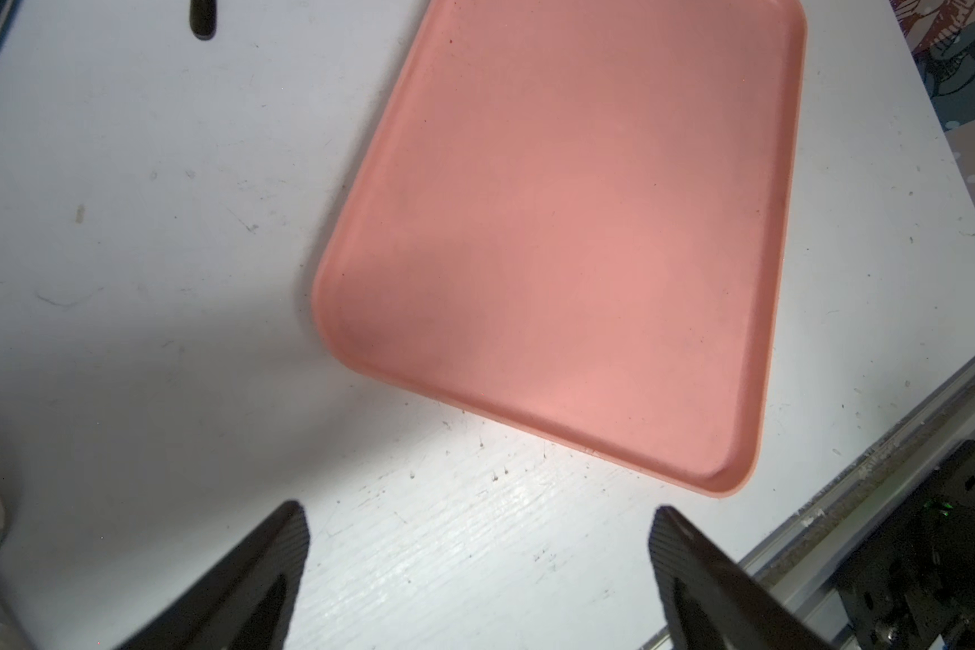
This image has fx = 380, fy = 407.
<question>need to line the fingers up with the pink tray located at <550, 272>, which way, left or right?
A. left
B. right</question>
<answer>B</answer>
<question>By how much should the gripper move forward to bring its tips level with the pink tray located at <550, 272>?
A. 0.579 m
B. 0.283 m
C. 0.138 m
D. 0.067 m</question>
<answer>C</answer>
